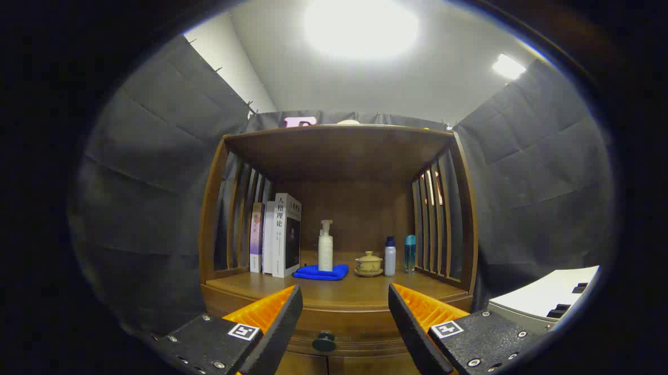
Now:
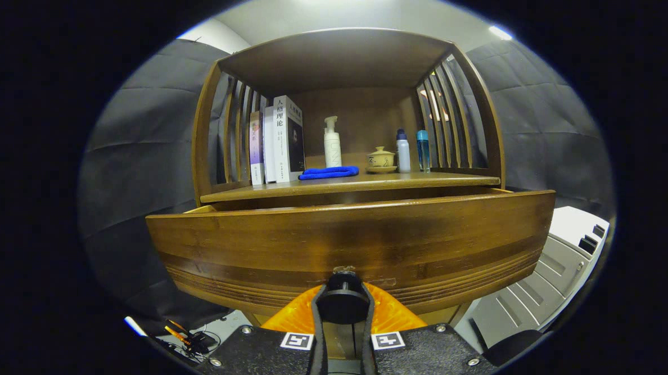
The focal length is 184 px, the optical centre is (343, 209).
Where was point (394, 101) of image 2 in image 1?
[389, 198]
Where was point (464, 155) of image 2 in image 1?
[444, 262]
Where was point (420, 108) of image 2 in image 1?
[412, 205]
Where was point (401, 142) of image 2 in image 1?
[389, 249]
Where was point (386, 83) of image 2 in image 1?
[383, 179]
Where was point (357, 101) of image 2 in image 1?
[354, 198]
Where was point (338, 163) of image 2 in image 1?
[329, 265]
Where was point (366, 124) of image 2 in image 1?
[360, 222]
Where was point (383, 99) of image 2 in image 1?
[379, 195]
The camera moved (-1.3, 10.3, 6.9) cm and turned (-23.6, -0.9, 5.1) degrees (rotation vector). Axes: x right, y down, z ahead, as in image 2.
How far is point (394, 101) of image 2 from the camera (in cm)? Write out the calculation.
Match in image 1: (389, 198)
Lens distortion: too large to triangulate
Depth ≈ 51.0 cm
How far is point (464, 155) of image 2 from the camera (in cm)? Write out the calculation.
Match in image 1: (444, 262)
Lens distortion: too large to triangulate
Depth ≈ 32.4 cm
